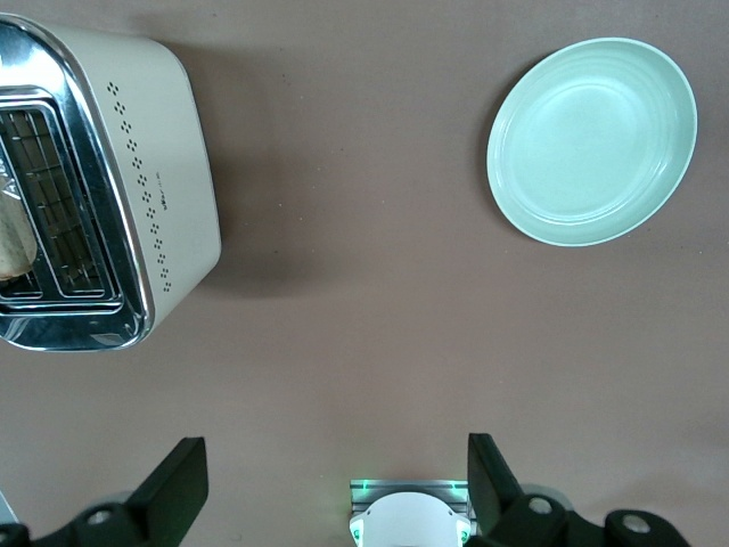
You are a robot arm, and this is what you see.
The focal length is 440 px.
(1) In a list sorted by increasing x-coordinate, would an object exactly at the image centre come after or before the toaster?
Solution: after
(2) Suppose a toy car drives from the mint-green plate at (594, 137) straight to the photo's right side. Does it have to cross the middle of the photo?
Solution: no
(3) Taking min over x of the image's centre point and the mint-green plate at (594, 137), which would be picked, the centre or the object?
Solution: the centre
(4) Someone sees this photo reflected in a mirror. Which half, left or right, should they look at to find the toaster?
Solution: right
